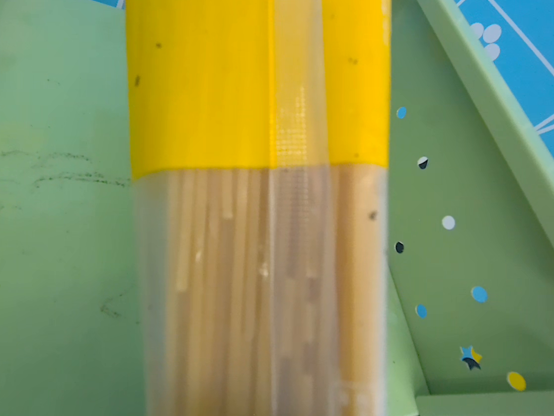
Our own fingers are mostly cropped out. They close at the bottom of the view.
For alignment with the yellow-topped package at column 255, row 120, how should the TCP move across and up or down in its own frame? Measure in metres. 0.000 metres to the right, 0.072 metres up
